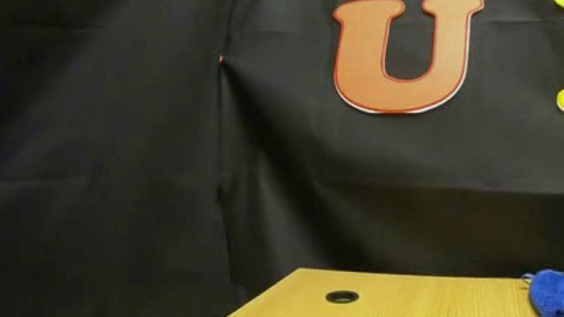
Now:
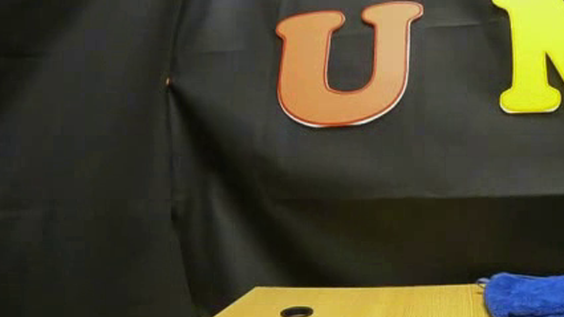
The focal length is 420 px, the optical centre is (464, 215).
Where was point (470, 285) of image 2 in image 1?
[515, 280]
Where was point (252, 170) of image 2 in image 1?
[304, 152]
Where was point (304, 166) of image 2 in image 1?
[357, 151]
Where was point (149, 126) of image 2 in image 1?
[199, 103]
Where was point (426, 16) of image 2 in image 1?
[487, 10]
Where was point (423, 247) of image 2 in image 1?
[472, 239]
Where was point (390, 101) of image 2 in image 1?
[448, 92]
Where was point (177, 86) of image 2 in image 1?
[230, 64]
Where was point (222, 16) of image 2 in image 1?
out of view
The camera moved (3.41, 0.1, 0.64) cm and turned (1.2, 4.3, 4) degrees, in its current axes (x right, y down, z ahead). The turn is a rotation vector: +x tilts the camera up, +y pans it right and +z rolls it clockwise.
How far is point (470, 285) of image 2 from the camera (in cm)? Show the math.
Match in image 1: (515, 280)
Lens distortion: too large to triangulate
Depth: about 74.3 cm
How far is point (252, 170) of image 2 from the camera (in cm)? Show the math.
Match in image 1: (304, 152)
Lens distortion: too large to triangulate
Depth: about 75.7 cm
